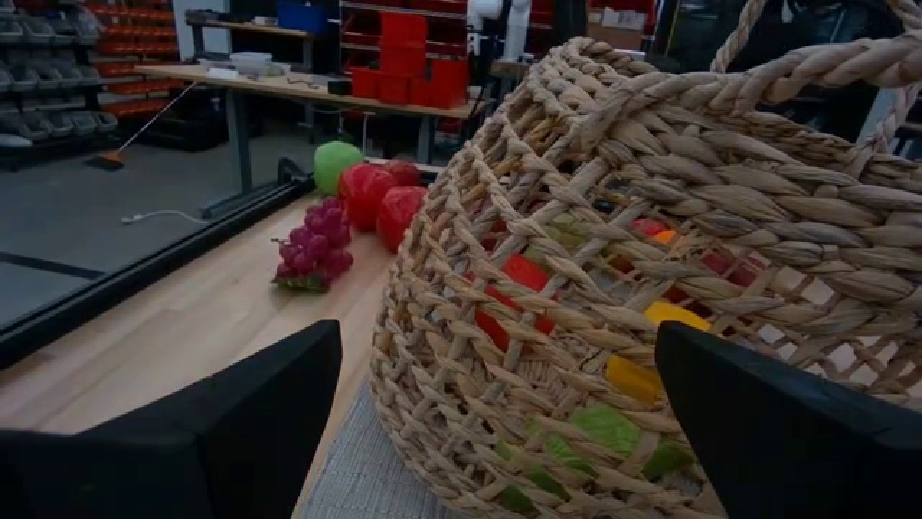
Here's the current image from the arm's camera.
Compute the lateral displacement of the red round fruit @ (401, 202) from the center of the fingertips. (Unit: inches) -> left by 3.3 inches
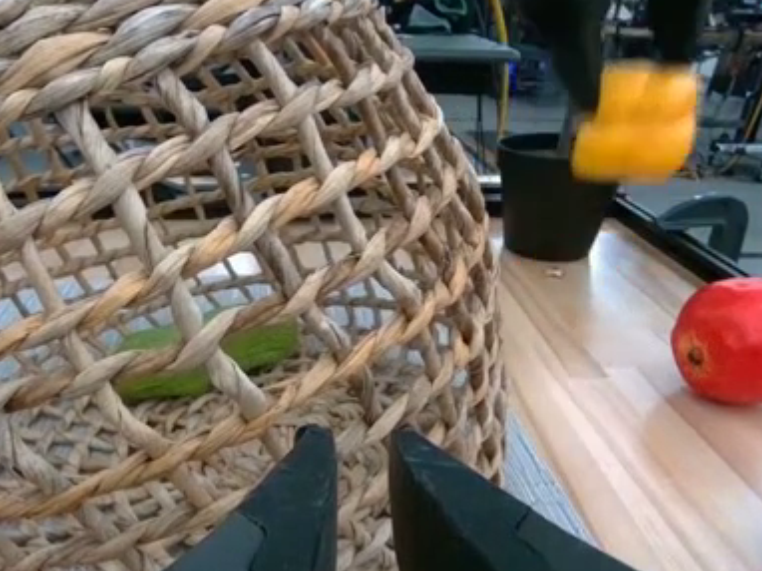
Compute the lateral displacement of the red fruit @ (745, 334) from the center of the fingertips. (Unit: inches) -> right by 9.4 inches
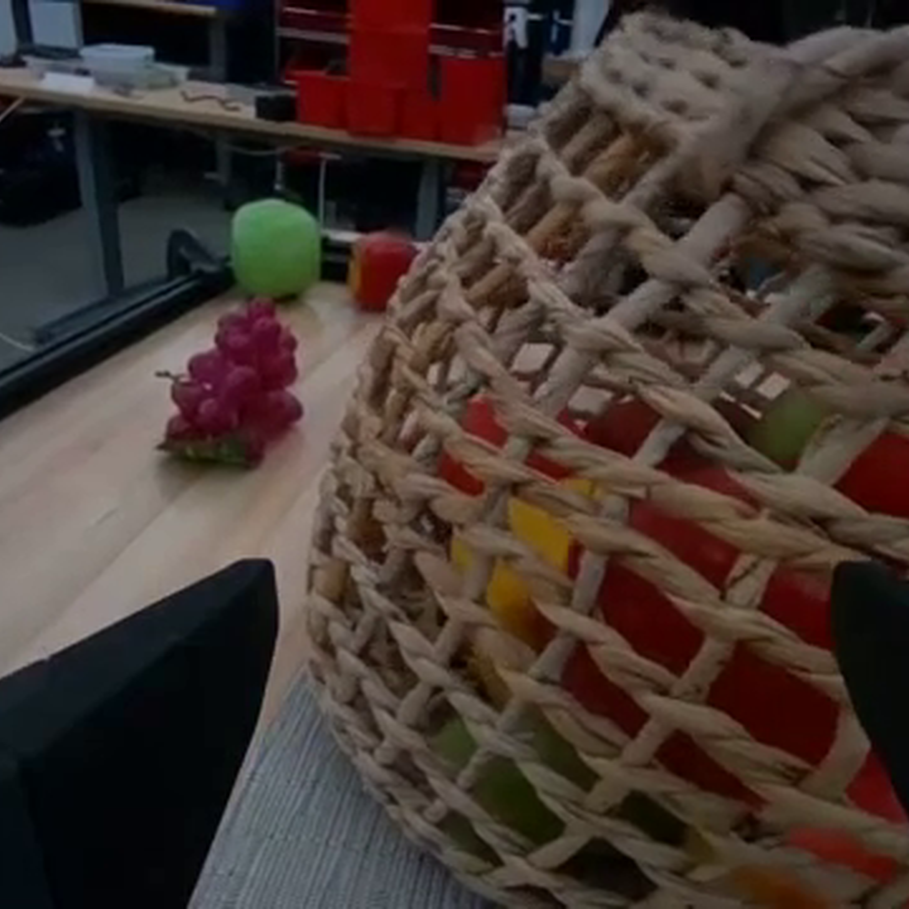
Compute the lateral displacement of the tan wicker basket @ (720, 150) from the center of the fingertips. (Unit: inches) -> right by 1.2 inches
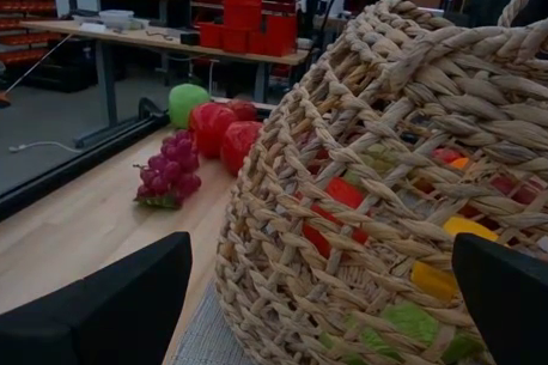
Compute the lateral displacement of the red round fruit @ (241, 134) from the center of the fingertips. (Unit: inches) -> left by 3.3 inches
